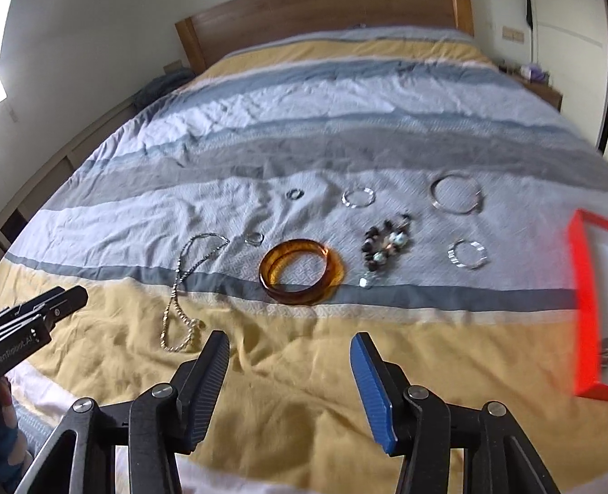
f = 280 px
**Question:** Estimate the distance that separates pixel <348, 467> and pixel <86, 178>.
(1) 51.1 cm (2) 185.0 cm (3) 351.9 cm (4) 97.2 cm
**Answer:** 4

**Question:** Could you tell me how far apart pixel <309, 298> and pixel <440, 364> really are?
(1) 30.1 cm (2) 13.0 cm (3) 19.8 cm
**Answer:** 2

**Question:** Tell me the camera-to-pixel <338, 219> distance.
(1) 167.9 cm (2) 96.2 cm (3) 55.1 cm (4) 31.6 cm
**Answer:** 4

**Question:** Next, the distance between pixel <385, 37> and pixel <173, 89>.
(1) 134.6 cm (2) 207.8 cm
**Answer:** 1

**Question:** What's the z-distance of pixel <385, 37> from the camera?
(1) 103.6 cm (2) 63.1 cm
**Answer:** 1

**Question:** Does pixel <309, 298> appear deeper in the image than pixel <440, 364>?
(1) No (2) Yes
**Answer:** 2

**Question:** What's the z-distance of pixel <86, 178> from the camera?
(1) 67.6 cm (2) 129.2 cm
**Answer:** 1

